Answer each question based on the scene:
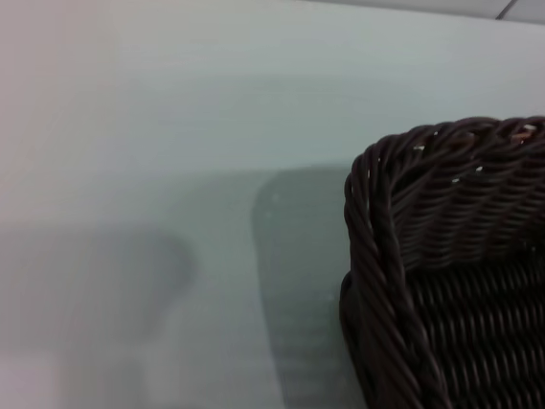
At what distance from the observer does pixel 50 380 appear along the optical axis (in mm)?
246

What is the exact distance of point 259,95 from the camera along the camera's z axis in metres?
0.350

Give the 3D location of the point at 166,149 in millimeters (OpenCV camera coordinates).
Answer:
(-57, -29, 313)

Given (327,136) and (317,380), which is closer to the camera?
(317,380)

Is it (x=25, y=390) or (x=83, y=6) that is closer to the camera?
(x=25, y=390)

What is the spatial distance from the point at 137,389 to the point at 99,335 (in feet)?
0.096

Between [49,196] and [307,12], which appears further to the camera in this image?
[307,12]

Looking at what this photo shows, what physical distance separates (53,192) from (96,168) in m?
0.024

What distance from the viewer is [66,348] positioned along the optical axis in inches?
10.01

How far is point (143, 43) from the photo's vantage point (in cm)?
34.0

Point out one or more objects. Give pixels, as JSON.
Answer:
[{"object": "brown basket", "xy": [473, 299]}]

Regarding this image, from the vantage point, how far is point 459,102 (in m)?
0.401

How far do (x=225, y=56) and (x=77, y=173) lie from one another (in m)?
0.119

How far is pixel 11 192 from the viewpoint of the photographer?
0.277 metres

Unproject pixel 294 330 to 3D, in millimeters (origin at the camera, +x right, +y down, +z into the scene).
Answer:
(11, 63, 290)

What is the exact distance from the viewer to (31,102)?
0.987 feet

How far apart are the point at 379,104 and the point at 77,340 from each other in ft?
0.759

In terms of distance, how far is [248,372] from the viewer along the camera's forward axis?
274 mm
